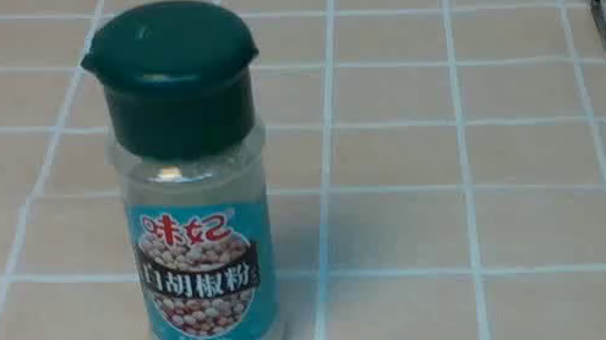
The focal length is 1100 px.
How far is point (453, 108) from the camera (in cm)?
40.5
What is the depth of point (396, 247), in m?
0.348
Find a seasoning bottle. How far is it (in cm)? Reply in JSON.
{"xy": [172, 54], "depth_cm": 24.9}
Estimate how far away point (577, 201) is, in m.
0.366
